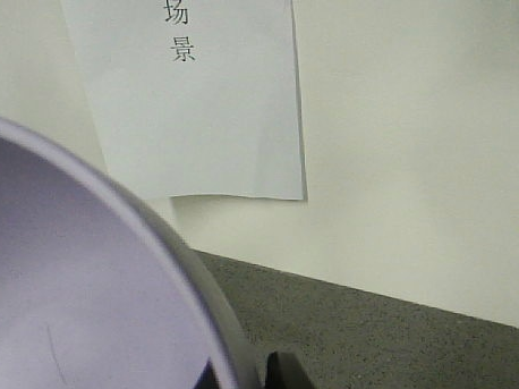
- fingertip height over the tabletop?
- 33.7 cm
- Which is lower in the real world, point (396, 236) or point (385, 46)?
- point (396, 236)
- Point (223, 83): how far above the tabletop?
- 23.3 cm
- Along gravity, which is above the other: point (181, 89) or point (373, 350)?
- point (181, 89)
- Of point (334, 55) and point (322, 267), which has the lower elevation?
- point (322, 267)
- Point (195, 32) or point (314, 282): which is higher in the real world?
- point (195, 32)
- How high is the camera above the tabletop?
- 43.6 cm
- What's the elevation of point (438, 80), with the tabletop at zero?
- 24.2 cm
